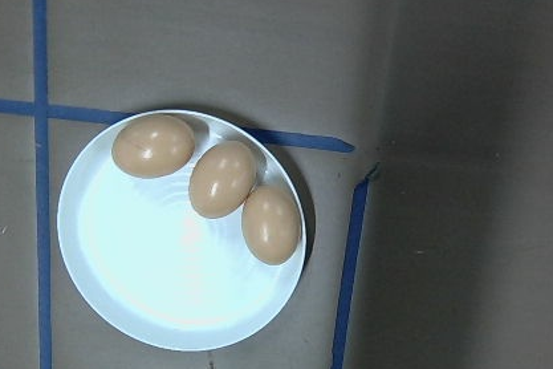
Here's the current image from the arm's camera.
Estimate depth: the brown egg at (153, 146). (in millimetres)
409 mm.
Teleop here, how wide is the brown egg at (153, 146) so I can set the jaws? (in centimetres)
5.4 cm.
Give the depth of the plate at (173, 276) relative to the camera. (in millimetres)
472 mm.
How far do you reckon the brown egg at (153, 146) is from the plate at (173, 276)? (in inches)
4.3 in.
